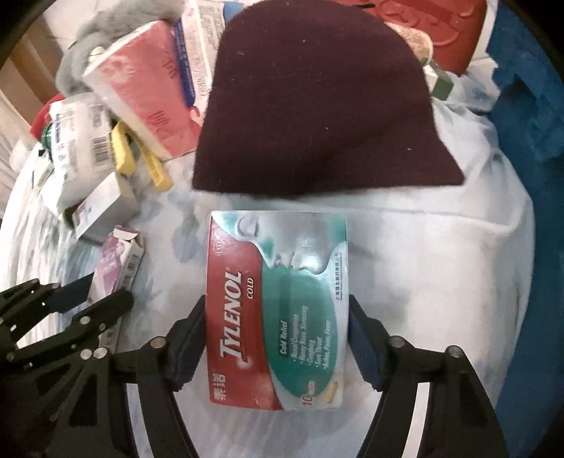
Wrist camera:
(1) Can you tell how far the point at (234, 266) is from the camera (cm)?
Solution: 9.4 cm
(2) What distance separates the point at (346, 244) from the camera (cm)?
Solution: 9.2 cm
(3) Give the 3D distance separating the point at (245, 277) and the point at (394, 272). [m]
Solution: 0.073 m
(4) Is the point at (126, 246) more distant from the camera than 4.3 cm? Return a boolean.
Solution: True
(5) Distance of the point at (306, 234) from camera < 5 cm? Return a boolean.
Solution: False
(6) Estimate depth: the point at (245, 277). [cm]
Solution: 9.2 cm
